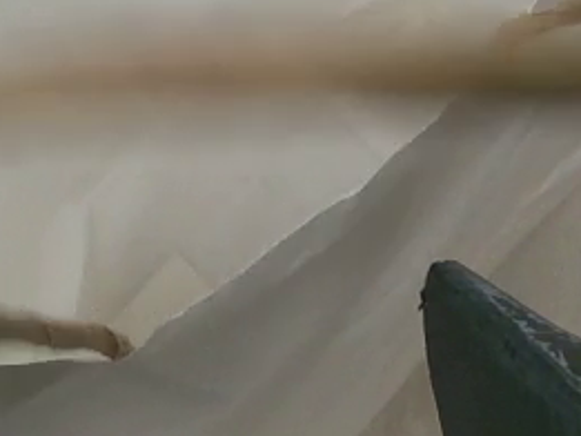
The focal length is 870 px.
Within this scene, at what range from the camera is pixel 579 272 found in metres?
0.421

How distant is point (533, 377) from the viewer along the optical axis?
10.1 cm

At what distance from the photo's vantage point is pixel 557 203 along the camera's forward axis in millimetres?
422

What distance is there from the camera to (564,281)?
0.421 m
